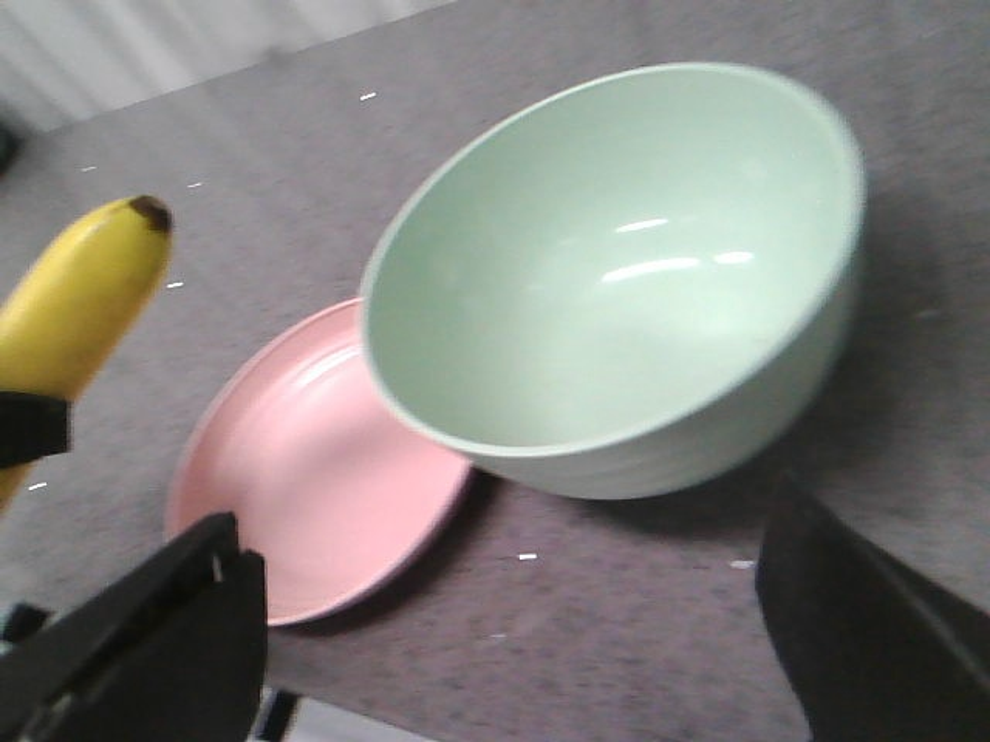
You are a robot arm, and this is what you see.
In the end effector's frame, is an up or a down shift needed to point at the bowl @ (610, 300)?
down
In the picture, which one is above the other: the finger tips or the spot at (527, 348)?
the spot at (527, 348)
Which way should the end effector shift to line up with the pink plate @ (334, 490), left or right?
left
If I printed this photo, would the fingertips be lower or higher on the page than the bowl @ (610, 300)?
lower
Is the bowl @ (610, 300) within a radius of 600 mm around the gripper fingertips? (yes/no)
yes
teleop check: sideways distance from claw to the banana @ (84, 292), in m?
left 0.151 m
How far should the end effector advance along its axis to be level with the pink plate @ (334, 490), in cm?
around 24.7 cm
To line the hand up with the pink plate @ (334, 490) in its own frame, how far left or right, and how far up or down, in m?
left 0.085 m, down 0.135 m
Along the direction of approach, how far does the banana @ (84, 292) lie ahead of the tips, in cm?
around 17.0 cm
